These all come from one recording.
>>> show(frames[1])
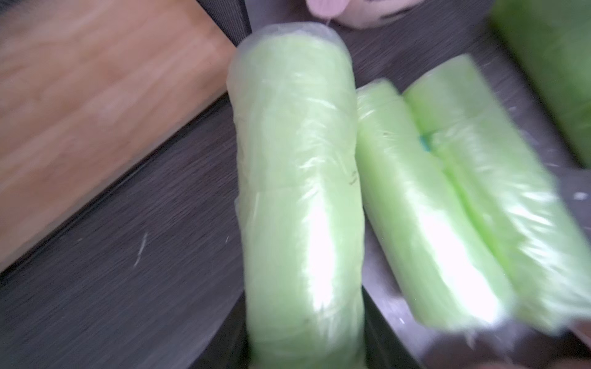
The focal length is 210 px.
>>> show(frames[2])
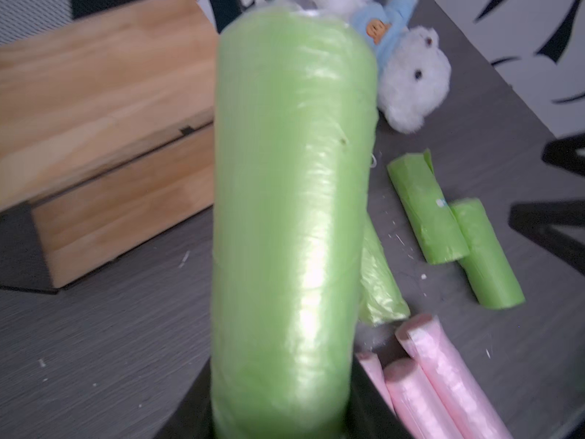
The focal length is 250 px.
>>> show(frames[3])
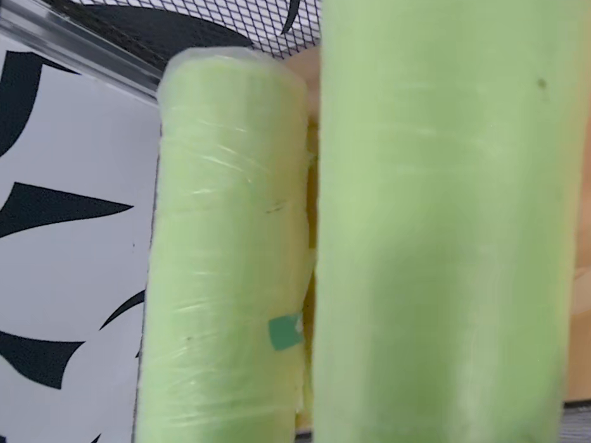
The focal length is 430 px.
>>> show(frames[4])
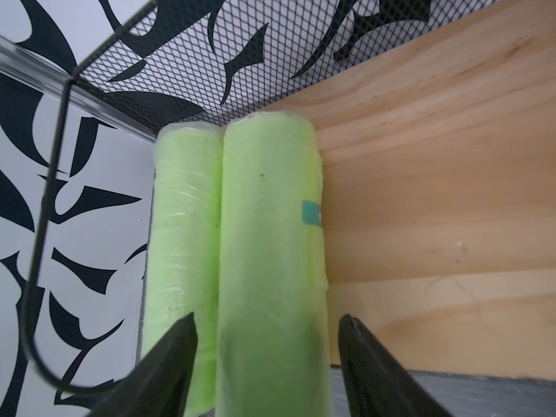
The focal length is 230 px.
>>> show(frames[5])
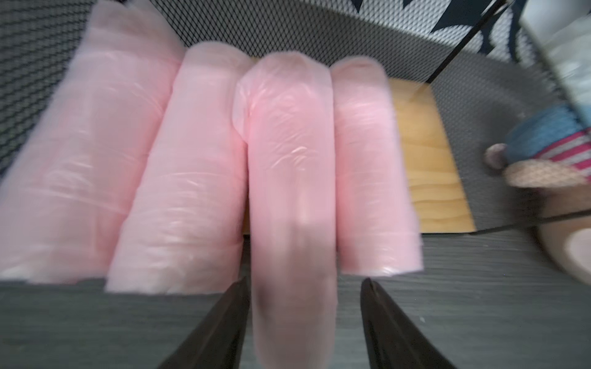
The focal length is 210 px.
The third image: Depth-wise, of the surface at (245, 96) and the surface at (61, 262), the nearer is the surface at (245, 96).
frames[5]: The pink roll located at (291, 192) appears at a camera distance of ten centimetres.
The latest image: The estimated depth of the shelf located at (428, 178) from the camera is eighteen centimetres.
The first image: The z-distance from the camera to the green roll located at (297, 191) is six centimetres.
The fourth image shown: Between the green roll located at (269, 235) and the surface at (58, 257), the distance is forty-seven centimetres.
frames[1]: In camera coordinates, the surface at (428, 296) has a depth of eleven centimetres.
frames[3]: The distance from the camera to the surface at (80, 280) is fifty-five centimetres.
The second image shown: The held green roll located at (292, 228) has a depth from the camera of six centimetres.
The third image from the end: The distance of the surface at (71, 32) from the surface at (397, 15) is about fifty-four centimetres.
